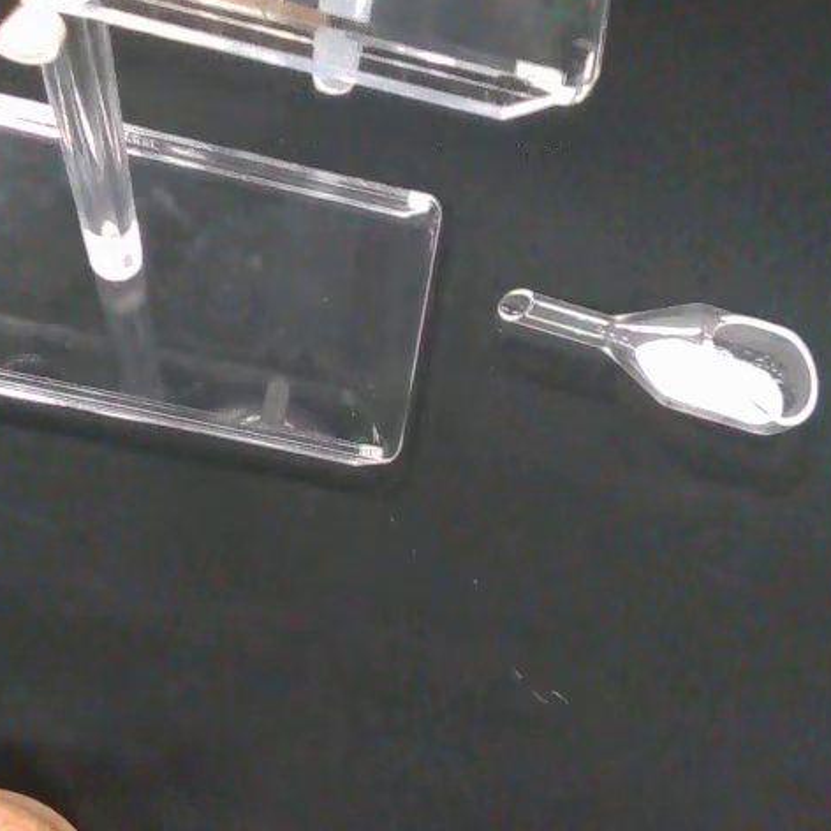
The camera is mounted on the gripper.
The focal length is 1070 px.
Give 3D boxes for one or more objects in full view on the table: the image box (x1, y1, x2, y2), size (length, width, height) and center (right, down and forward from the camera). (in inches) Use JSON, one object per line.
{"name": "clear plastic scoop", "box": [498, 289, 819, 435], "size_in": [4.1, 1.2, 1.0], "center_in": [3.1, -0.8, 13.9]}

